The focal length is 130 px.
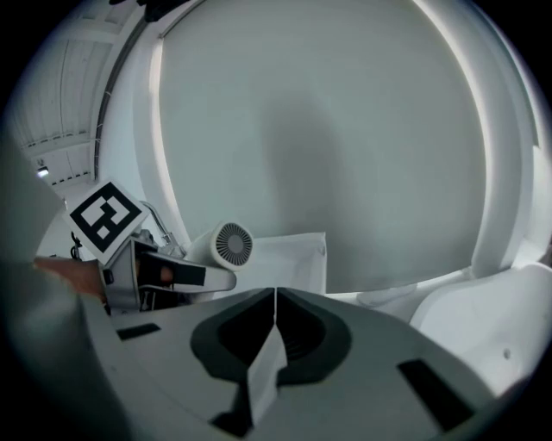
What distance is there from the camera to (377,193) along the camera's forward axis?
1.074ft

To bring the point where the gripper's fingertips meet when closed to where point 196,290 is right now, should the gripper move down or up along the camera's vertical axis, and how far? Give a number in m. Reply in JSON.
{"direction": "down", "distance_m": 0.019}

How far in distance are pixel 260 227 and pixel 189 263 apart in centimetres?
38.2

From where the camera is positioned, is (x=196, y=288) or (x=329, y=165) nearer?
(x=196, y=288)

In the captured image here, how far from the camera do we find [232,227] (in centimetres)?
16.6

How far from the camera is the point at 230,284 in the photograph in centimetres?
14.4

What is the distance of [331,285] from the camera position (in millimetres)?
507

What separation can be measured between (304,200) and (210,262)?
331 mm

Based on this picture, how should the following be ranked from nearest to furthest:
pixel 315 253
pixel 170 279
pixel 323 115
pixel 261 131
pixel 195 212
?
pixel 170 279 < pixel 315 253 < pixel 323 115 < pixel 261 131 < pixel 195 212

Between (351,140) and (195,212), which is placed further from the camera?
(195,212)

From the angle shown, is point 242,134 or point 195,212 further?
point 195,212

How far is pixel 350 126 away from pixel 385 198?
23.5cm

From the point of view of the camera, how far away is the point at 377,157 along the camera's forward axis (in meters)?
0.29

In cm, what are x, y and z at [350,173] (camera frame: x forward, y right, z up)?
(33.4, 21.2, 13.7)

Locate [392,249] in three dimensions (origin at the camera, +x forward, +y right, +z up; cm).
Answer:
(36.8, 41.2, -10.1)

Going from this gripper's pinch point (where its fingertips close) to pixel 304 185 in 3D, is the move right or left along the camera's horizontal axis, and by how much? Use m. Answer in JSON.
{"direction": "right", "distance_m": 0.090}

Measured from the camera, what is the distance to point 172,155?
0.51 meters

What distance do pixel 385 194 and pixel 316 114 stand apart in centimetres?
30.9

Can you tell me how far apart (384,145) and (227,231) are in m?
0.44

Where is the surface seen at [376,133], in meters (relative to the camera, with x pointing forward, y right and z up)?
(0.268, 0.276, 0.243)

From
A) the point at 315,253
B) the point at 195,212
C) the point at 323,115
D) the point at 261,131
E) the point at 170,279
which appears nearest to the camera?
the point at 170,279

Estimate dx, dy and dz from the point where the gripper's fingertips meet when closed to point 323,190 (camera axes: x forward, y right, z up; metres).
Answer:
(0.270, 0.148, 0.145)

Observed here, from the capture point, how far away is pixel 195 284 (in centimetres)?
11.4

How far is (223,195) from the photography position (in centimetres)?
49.4

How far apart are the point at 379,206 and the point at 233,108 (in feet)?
1.90

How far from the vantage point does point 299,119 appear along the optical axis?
0.32 metres

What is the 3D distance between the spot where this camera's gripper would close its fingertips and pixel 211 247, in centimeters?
8.3
